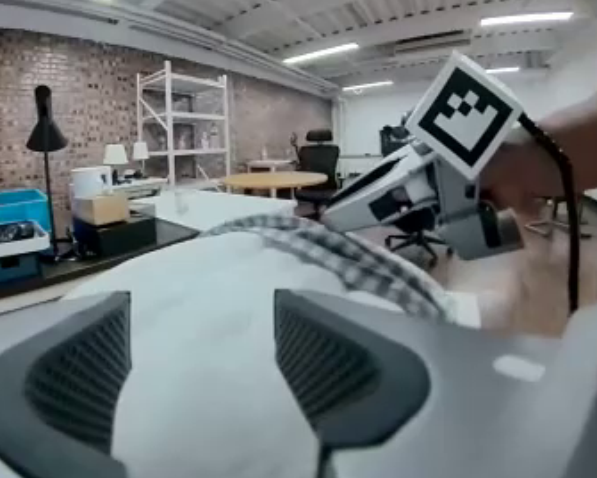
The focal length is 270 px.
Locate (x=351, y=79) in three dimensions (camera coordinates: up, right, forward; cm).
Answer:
(340.1, 138.1, 549.0)

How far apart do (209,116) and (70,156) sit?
1615 millimetres

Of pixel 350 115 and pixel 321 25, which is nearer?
pixel 321 25

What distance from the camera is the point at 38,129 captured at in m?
0.48

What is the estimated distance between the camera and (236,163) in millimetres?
4154

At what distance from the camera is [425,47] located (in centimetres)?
436.9

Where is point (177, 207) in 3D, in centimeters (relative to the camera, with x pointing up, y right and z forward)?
(12.0, -51.7, 108.7)

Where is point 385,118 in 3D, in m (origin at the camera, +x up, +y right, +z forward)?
(2.487, 2.028, 5.694)

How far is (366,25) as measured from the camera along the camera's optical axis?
365.0 centimetres

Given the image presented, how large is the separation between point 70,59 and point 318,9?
2.94 meters

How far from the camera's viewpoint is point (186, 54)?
9.234 ft

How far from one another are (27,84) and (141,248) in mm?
2469

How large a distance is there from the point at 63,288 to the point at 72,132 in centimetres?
240.1

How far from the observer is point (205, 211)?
1.17 m

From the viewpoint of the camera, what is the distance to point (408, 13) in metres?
3.31

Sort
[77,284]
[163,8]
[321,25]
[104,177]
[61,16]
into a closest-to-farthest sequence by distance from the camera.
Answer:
[77,284] < [104,177] < [61,16] < [163,8] < [321,25]

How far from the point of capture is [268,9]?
266.6 cm

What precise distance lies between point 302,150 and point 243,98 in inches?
65.02

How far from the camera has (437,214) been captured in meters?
0.24

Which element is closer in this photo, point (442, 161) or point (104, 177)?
point (442, 161)

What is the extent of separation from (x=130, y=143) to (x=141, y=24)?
4.729 feet

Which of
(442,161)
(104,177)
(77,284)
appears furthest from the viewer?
(104,177)
